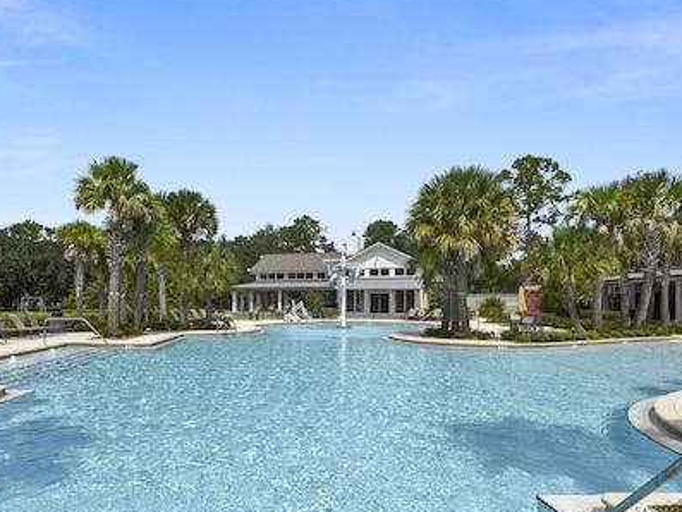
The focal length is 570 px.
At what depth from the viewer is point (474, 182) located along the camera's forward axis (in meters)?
25.9

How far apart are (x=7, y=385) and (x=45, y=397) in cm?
217

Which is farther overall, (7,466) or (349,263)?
(349,263)

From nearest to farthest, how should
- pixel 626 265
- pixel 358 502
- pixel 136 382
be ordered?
pixel 358 502, pixel 136 382, pixel 626 265

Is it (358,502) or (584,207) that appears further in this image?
(584,207)

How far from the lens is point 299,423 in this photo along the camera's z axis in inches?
369

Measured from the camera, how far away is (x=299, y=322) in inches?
1593

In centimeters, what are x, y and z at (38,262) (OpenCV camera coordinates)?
(-3340, 64, 5984)

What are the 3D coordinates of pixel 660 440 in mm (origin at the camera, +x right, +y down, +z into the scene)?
(4599, 2704, 8600)

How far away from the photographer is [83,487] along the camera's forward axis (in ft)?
19.9

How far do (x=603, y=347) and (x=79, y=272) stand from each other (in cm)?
2845

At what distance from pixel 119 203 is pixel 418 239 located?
13970 millimetres

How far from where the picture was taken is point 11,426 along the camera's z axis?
849 centimetres

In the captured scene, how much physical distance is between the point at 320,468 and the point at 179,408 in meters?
4.32

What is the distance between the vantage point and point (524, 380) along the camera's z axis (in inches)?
577

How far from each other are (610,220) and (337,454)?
27.6m

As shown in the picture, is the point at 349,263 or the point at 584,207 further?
the point at 349,263

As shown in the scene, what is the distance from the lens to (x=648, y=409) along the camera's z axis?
10697mm

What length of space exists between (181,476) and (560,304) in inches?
1383

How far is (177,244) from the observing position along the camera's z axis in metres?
32.8

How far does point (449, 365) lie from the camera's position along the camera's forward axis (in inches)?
696

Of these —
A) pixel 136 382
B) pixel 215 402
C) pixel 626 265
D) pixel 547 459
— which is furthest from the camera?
pixel 626 265

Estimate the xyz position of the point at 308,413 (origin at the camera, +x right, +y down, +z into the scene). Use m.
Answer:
(-0.61, 2.88, 10.21)
